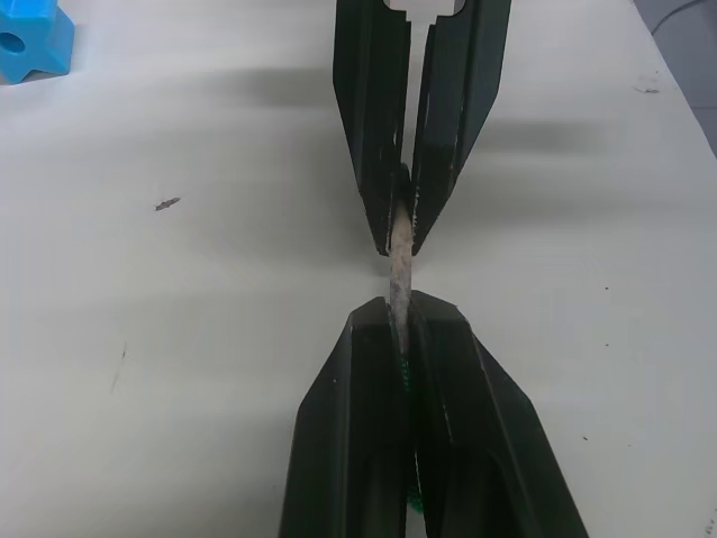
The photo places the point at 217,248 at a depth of 12.2 cm.
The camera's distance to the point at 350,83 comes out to 9.1 cm.
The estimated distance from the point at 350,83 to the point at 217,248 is 5.8 cm.
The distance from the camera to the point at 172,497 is 9.3 cm.
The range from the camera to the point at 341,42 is 9.0 cm.
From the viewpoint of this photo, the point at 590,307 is 10.7 cm away.
